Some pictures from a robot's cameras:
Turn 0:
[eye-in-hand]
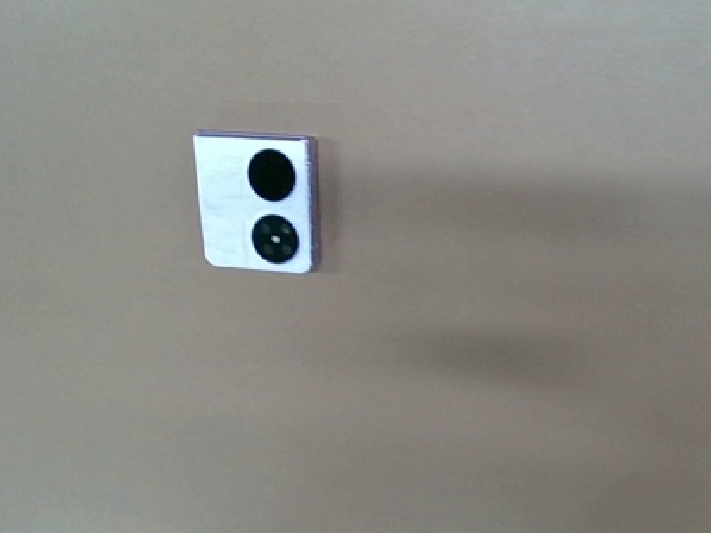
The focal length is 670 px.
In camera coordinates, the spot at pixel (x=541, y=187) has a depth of 38.2 cm.
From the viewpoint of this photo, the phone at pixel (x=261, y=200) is 42.1 cm away.
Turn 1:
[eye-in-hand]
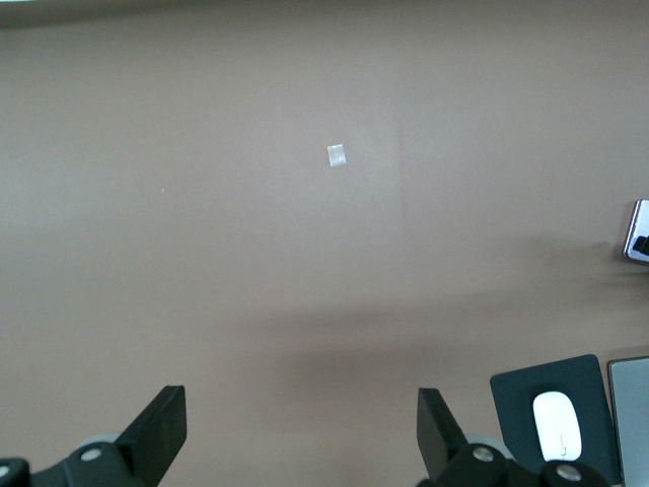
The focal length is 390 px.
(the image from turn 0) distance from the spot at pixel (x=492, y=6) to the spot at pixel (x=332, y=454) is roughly 31.3 cm
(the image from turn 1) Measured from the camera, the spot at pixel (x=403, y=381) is 60.9 cm away.
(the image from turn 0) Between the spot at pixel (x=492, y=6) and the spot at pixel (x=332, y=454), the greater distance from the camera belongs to the spot at pixel (x=332, y=454).
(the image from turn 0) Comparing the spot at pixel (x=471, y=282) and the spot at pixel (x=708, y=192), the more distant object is the spot at pixel (x=471, y=282).
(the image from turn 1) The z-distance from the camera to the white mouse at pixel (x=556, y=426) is 57.6 cm.
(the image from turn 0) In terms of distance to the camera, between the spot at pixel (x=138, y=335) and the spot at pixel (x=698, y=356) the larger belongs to the spot at pixel (x=138, y=335).
